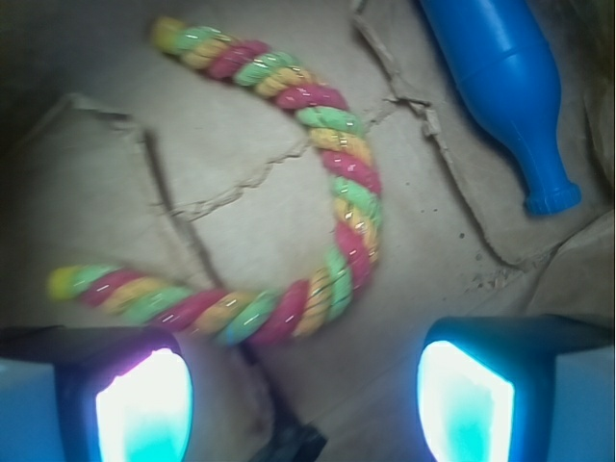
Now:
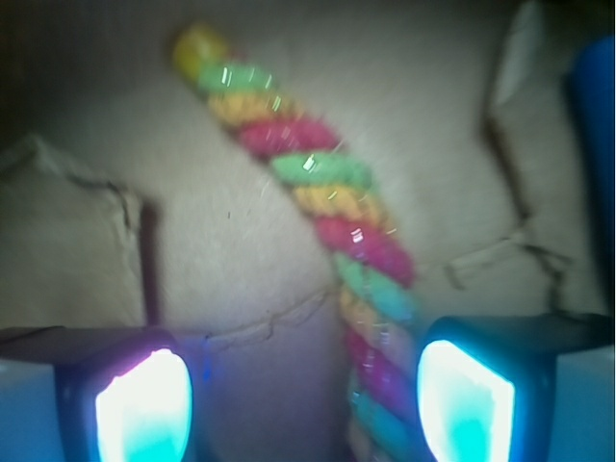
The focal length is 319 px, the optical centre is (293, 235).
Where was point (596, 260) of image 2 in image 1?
[453, 100]
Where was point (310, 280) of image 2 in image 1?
[259, 156]
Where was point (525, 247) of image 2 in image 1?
[398, 103]
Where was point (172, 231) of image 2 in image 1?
[165, 145]
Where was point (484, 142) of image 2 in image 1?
[355, 43]
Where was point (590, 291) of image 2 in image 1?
[453, 122]
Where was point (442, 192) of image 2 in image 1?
[333, 81]
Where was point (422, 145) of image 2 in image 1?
[313, 55]
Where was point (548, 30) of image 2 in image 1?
out of view
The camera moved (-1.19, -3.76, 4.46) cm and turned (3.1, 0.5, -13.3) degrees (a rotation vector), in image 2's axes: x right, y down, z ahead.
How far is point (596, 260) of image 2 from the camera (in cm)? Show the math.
In image 1: (453, 100)
Lens distortion: too large to triangulate
Estimated depth ≈ 8.0 cm
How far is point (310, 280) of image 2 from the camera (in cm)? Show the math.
In image 1: (259, 156)
Lens distortion: small
Corrected for the turn = (259, 156) rotated by (-3.1, -0.5, 13.3) degrees = (274, 168)
Shift in y = 168 - 280 = -112 px
Pixels from centre = 168 - 235 = -67 px
Depth = (focal length × move down - pixels from centre × move ahead) / shift = (319 × (-3.76) - (-67) × 4.46) / (-112) = (-1199.44 - (-298.82)) / (-112) = -900.62 / (-112) = 8.0 cm
